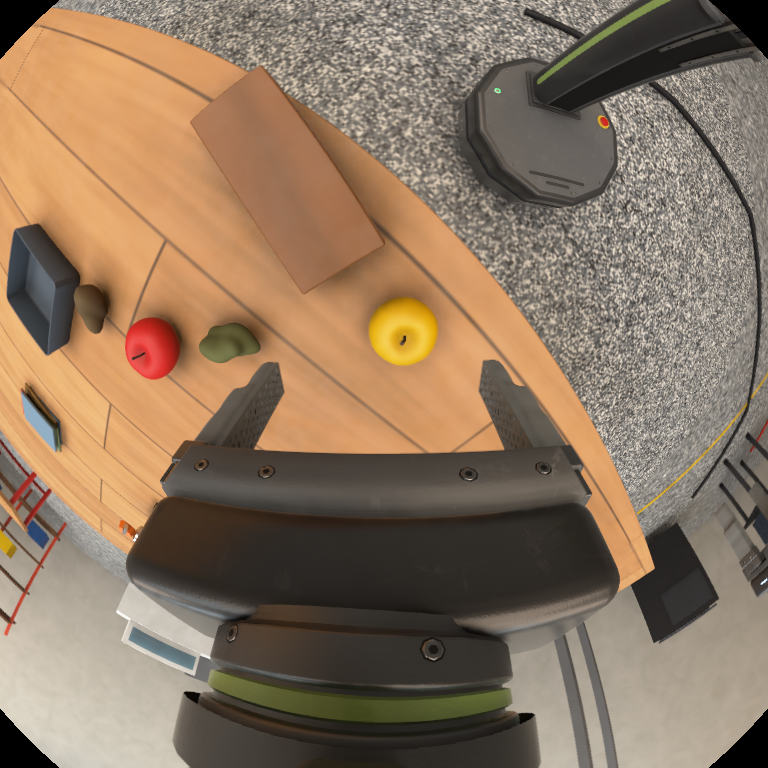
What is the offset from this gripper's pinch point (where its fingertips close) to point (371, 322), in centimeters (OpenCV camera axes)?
(-0.7, -4.2, 6.2)

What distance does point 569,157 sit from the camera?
0.601 metres

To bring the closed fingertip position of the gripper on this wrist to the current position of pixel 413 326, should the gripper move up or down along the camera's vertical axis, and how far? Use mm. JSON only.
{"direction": "up", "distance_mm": 37}

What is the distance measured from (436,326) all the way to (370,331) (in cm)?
5.0

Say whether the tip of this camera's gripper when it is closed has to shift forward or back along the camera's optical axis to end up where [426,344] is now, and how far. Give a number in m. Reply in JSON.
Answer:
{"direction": "forward", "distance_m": 0.061}

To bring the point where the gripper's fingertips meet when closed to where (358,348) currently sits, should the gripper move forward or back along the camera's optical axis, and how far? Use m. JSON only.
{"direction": "forward", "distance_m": 0.103}

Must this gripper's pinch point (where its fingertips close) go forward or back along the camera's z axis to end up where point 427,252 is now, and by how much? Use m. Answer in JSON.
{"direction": "forward", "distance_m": 0.061}

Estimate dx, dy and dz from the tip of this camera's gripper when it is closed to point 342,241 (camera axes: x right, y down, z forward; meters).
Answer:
(-0.026, -0.093, 0.026)

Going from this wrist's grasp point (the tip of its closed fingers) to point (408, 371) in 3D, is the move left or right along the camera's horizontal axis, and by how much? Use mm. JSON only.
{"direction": "right", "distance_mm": 25}

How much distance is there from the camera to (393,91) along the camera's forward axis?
0.708 m

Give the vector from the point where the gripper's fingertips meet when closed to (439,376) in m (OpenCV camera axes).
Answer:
(0.054, -0.003, 0.116)

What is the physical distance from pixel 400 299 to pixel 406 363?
0.164ft

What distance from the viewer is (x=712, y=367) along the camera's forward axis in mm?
1195

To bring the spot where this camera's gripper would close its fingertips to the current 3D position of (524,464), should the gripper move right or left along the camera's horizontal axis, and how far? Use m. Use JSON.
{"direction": "right", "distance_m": 0.039}

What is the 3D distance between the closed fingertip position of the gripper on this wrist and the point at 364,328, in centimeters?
10.5

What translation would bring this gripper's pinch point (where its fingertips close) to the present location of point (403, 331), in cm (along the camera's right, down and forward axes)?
(1.7, -3.5, 5.8)

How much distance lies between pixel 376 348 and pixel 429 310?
0.050 meters

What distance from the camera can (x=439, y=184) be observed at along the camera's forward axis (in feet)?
2.917

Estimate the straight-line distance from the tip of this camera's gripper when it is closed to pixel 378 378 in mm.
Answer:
118

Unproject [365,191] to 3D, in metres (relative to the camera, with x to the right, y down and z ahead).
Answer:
(-0.014, -0.149, 0.201)
